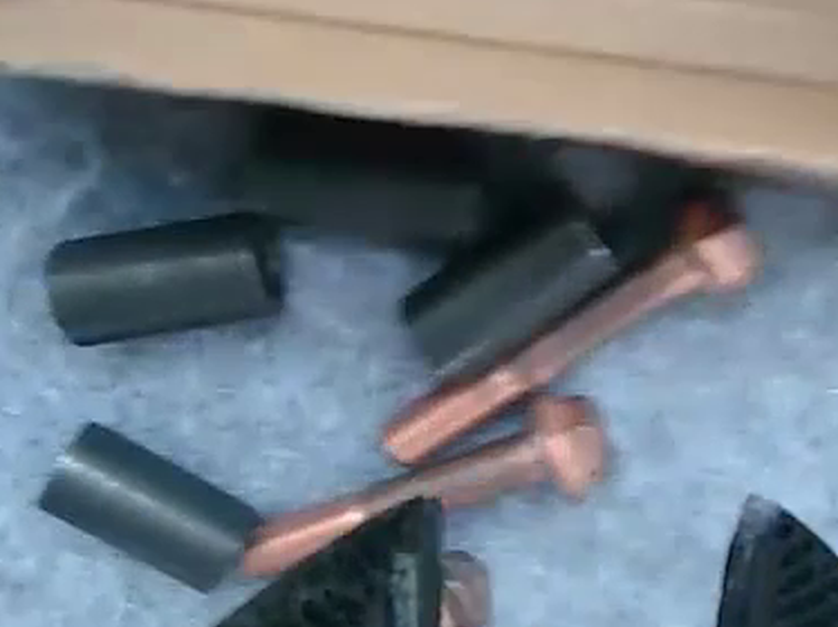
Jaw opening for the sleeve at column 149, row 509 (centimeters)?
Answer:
1.8
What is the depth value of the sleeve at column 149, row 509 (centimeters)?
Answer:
17.7
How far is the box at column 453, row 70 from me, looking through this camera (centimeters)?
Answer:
13.4
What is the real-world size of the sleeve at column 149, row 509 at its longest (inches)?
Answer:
1.4
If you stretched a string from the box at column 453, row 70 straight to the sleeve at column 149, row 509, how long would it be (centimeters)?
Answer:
9.6
